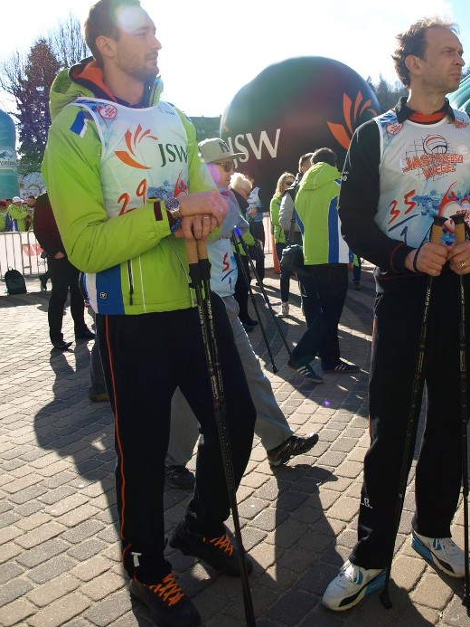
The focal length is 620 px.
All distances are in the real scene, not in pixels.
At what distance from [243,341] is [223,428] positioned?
4.94ft

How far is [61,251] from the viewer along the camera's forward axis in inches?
299

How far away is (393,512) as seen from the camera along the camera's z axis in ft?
8.73

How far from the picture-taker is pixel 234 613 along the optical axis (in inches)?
107

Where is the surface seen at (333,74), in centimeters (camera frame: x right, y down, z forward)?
(215, -523, 1328)

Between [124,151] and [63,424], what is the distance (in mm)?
3450

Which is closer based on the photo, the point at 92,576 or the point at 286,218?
the point at 92,576

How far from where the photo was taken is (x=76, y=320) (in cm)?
848

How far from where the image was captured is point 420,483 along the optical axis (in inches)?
111

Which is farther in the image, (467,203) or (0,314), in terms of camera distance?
(0,314)

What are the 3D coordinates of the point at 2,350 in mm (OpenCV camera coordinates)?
(-3071, 484, 8314)

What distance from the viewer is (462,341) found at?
2507 mm

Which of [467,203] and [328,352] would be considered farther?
[328,352]

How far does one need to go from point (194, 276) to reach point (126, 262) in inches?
10.9

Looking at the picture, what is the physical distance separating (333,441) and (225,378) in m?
2.12

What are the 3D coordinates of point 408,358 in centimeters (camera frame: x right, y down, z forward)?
(73, 19, 257)

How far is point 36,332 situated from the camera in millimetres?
9428

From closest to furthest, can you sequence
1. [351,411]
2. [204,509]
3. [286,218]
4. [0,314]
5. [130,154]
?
1. [130,154]
2. [204,509]
3. [351,411]
4. [286,218]
5. [0,314]

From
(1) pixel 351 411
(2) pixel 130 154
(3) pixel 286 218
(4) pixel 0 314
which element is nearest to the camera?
(2) pixel 130 154

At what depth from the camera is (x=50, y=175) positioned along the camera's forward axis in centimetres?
238

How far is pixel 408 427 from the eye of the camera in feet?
8.41

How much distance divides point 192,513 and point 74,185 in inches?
63.8

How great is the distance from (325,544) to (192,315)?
1.46 m
